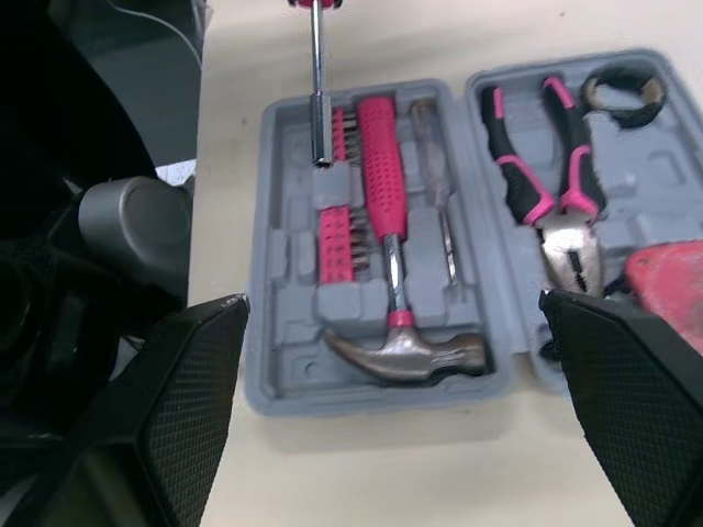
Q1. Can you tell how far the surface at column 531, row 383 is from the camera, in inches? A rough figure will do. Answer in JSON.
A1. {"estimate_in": 8}

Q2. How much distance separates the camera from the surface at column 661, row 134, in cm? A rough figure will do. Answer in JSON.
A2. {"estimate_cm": 24}

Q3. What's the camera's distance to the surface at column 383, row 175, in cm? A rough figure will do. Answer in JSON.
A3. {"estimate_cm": 24}

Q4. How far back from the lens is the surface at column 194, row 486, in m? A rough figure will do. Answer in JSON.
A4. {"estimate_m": 0.07}

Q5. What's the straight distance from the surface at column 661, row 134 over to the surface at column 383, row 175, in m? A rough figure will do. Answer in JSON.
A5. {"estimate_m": 0.16}

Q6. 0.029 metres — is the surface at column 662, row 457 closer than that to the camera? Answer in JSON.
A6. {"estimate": false}

